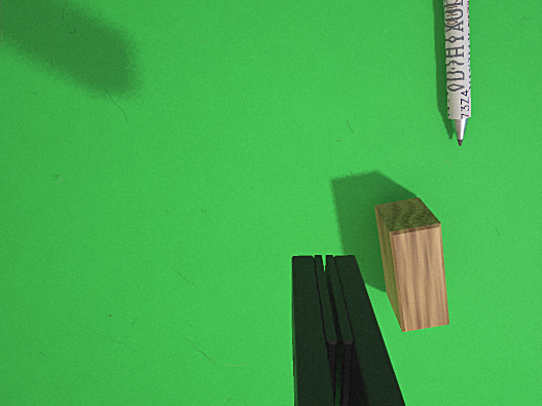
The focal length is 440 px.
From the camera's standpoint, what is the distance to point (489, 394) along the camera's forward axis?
26.5 cm

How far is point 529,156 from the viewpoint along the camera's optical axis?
0.700 ft

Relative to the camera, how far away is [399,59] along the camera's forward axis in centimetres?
19.9

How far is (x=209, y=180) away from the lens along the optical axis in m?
0.221

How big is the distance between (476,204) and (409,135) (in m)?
0.052

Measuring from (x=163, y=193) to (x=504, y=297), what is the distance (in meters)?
0.192

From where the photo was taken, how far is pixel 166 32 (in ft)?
0.648

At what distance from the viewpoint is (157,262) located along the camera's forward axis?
238 mm

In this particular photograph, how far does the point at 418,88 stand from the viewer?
20.3 cm

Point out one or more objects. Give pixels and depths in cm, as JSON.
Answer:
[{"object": "pen", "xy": [457, 36], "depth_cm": 18.6}, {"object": "block", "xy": [412, 263], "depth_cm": 19.6}]

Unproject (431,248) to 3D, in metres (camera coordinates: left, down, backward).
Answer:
(-0.071, 0.020, -0.193)

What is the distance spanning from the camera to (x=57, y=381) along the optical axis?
0.877 ft

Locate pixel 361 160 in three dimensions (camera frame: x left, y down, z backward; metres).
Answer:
(-0.045, -0.021, -0.216)
